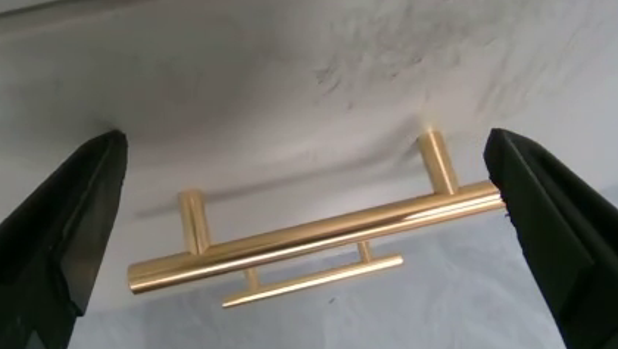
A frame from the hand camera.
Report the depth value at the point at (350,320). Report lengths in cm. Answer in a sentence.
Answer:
I'd estimate 63.3 cm.
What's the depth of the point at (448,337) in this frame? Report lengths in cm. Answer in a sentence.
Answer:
The depth is 62.4 cm.
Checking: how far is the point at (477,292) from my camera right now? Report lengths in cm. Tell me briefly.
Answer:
Maybe 63.7 cm.
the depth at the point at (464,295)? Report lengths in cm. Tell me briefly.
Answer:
63.8 cm or so.
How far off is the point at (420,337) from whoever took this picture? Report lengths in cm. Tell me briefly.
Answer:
Maybe 62.4 cm.
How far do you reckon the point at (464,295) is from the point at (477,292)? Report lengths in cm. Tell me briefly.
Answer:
approx 1.7 cm
